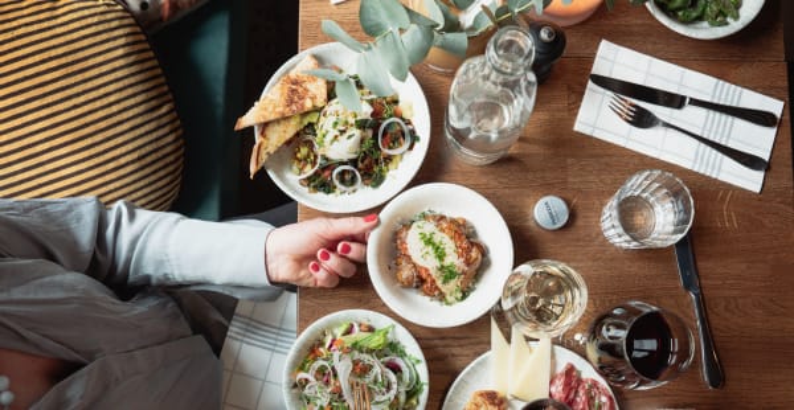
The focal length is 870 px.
The round white plate at pixel x=364, y=192 measures 18.8 centimetres across.
A straight line from the round white plate at pixel x=364, y=192 to the glass water carafe at pixel x=492, y=98 would be 17.2 centimetres long.
To fit around the white bowl at pixel x=483, y=234, the fingers should spread 15.5 centimetres.
